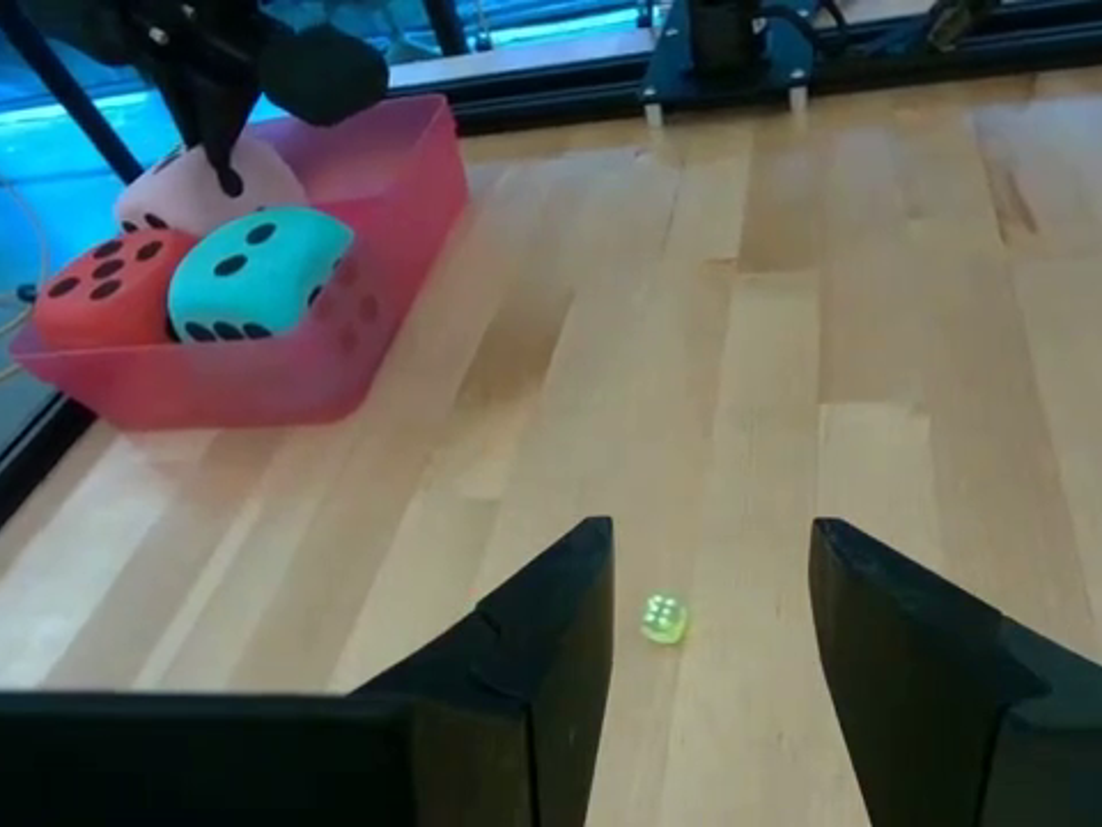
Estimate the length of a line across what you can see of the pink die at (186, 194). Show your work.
Real size ≈ 9.5 cm
Opposite edges: (118, 216), (285, 163)
Apparent size = √((285 − 118)² + (216 − 163)²) = 175 px
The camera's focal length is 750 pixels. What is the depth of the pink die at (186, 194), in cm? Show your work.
Distance from the camera = focal length × real size ÷ apparent size = 750 × 9.5 ÷ 175 = 40.7 cm
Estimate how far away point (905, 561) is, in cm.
9.0
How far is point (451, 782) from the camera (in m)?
0.042
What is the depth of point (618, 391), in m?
0.369
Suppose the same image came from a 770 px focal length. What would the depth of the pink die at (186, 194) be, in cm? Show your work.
Distance from the camera = focal length × real size ÷ apparent size = 770 × 9.5 ÷ 175 = 41.8 cm
